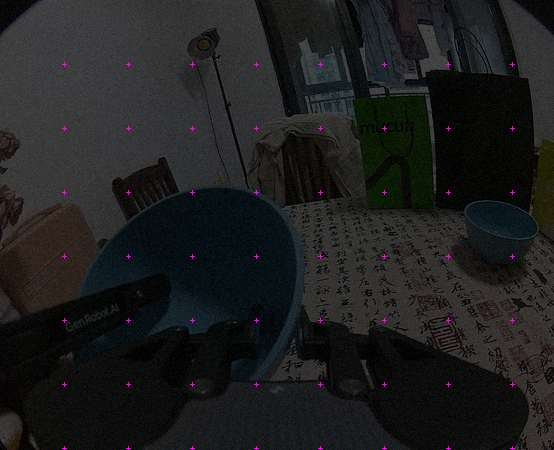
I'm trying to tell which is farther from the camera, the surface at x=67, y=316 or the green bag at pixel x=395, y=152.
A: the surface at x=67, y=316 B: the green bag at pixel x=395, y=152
B

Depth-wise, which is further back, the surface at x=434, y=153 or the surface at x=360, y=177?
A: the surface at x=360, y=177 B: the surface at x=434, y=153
A

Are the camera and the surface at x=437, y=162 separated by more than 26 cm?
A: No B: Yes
B

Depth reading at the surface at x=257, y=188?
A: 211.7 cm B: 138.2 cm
B

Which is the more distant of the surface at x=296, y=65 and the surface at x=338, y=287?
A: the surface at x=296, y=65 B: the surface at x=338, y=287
A

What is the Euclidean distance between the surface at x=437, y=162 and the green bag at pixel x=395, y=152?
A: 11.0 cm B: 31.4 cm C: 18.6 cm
A

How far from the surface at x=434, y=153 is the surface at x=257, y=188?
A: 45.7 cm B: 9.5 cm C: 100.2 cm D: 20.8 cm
C

